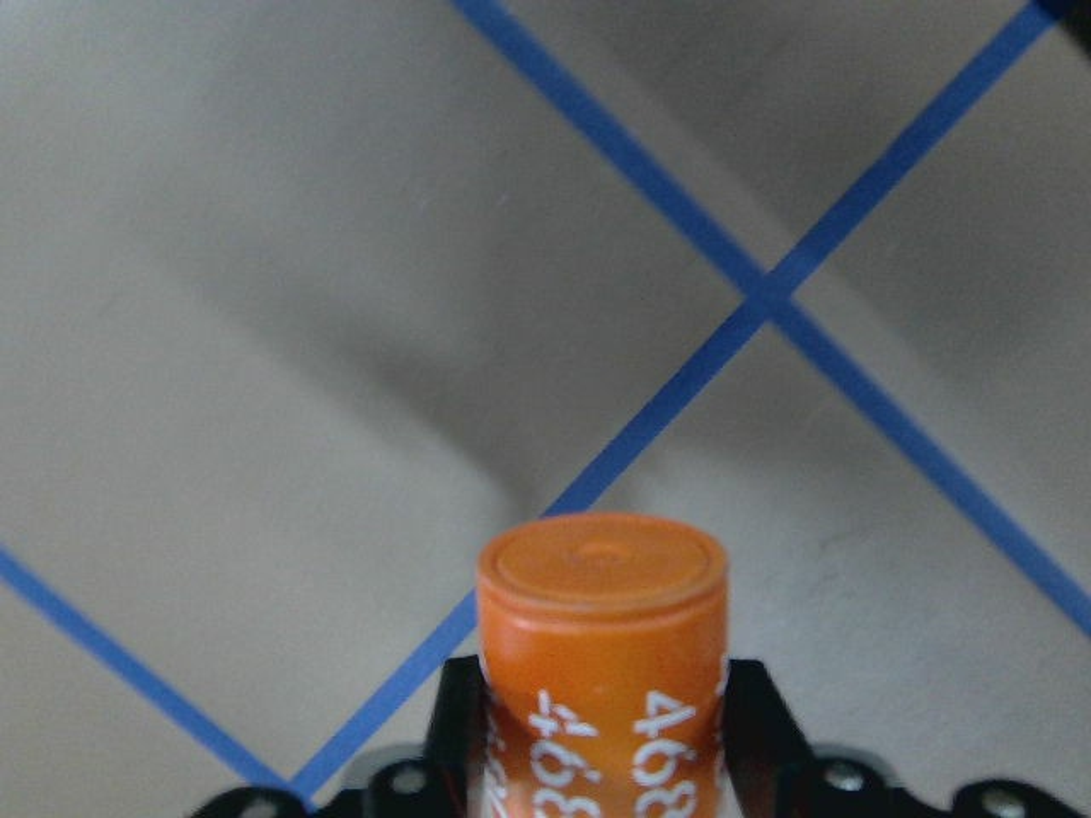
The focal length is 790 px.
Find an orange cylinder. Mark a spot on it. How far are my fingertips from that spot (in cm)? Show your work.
Where the fingertips would meet: at (611, 695), depth: about 16.0 cm
Orange cylinder: at (600, 605), depth: about 13.4 cm
Ahead = object depth - fingertip depth = 13.4 - 16.0 = -2.6 cm
Right of the fingertips: about -0.4 cm
Down from the fingertips: about -2.5 cm
Straight-line distance = sqrt(ahead^2 + right^2 + down^2) = sqrt((-2.6)^2 + (-0.4)^2 + (-2.5)^2) = 3.6 cm
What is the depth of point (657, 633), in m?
0.134
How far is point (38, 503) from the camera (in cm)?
26.6
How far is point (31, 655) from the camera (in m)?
0.277
